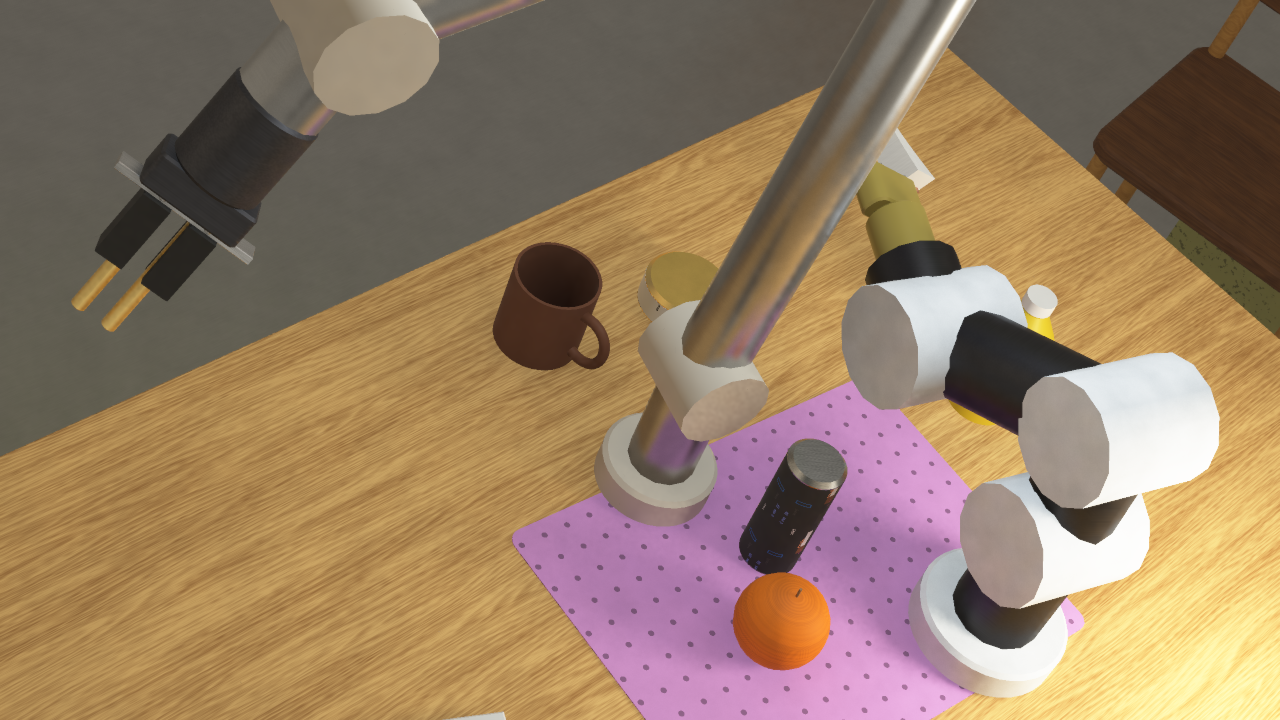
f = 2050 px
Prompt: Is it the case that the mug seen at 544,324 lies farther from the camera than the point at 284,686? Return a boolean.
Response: true

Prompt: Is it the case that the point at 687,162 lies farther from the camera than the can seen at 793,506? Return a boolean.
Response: true

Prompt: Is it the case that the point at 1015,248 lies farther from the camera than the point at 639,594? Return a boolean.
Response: true

